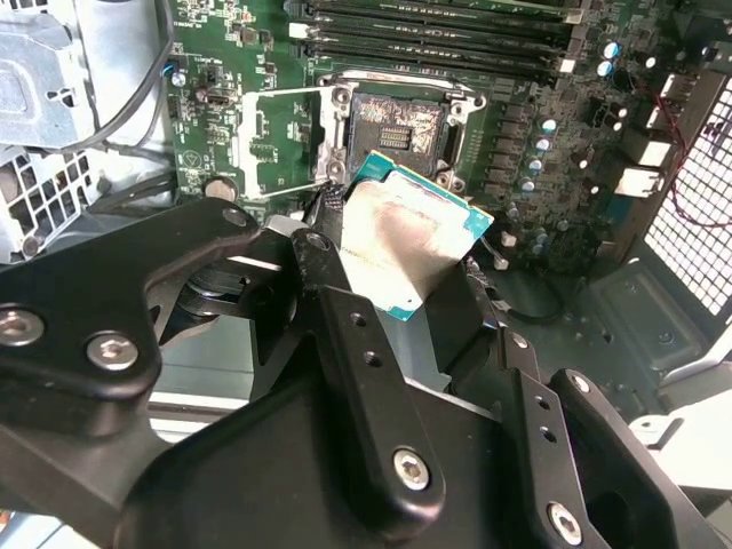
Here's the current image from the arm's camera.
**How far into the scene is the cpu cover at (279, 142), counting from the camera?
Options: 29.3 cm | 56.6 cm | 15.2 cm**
29.3 cm

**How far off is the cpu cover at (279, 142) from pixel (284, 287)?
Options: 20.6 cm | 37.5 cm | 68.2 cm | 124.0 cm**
20.6 cm

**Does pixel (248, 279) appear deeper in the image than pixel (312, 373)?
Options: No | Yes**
Yes

